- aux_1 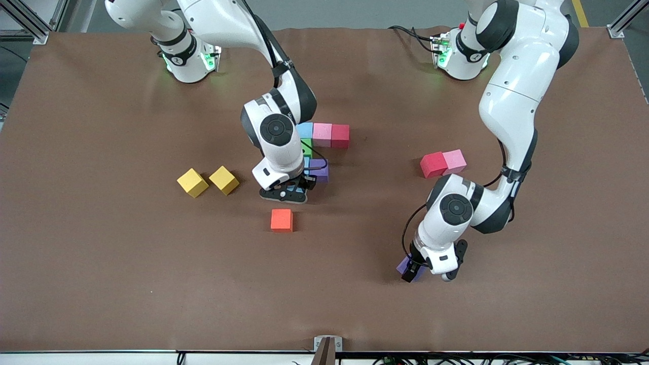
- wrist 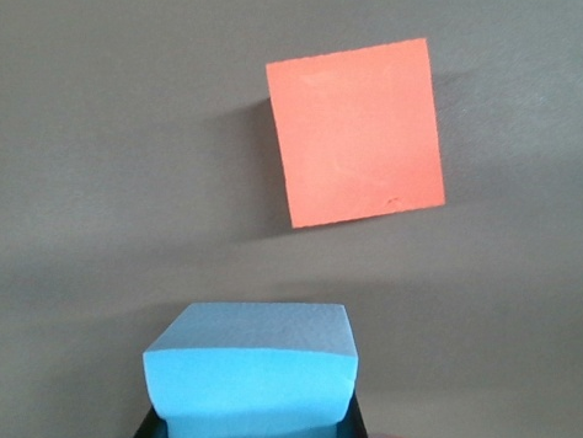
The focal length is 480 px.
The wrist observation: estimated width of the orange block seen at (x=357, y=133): 2.3 inches
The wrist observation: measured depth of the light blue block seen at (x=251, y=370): 5.3 inches
